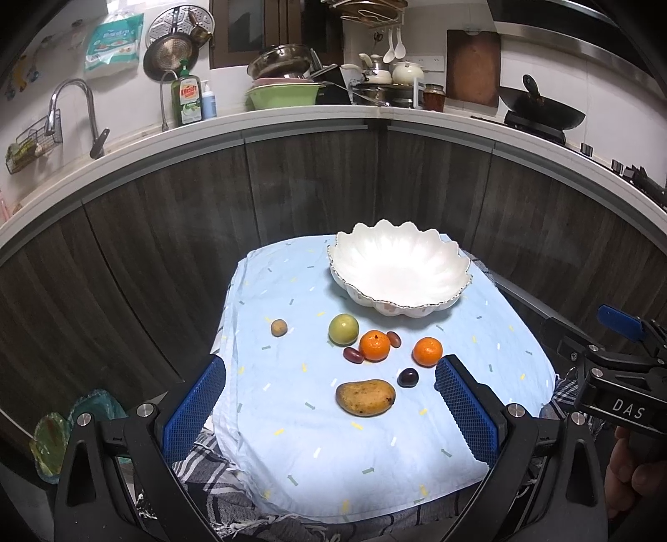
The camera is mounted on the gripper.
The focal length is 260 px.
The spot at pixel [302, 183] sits 25.8 inches from the camera.
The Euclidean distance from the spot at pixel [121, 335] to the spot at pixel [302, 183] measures 25.6 inches.
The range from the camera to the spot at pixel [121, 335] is 19.8 inches.
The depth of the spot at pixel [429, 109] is 34.9 inches.
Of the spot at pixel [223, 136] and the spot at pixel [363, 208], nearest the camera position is the spot at pixel [223, 136].
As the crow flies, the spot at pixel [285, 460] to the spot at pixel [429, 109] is 50.1 inches.
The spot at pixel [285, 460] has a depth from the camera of 9.8 inches.
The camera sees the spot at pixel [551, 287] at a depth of 18.3 inches.
